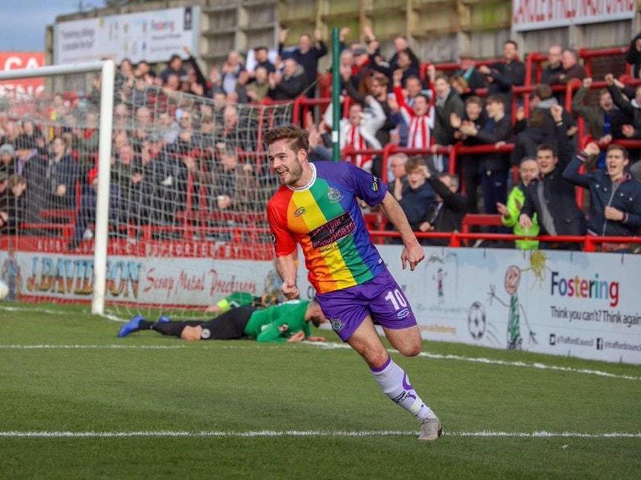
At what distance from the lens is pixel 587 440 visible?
8716mm

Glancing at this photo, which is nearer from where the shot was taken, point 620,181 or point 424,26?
point 620,181

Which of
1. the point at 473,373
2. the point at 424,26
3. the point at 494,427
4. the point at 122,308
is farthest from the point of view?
the point at 424,26

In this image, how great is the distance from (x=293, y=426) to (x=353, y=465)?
1.58 metres

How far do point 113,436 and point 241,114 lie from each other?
13.2 m

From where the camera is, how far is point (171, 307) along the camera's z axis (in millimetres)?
19953

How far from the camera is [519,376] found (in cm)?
1267

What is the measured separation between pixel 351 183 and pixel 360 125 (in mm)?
11515

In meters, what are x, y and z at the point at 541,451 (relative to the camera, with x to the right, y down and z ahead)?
(1.32, 1.27, 8.13)

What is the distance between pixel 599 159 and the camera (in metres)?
17.0

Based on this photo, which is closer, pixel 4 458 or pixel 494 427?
pixel 4 458

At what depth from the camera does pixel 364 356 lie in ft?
28.3

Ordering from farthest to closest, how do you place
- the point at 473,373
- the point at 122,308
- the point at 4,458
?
the point at 122,308
the point at 473,373
the point at 4,458

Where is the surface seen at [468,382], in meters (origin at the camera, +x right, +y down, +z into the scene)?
(1.32, 1.27, 12.12)

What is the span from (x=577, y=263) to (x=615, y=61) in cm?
639

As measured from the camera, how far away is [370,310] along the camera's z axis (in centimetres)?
876

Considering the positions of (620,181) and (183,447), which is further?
(620,181)

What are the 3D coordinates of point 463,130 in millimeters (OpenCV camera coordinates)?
(1907, -1459, 18110)

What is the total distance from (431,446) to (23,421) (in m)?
2.62

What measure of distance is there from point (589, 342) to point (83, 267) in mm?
9126

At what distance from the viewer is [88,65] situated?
61.3ft

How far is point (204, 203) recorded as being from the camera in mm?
20580

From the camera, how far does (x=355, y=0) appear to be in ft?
86.4
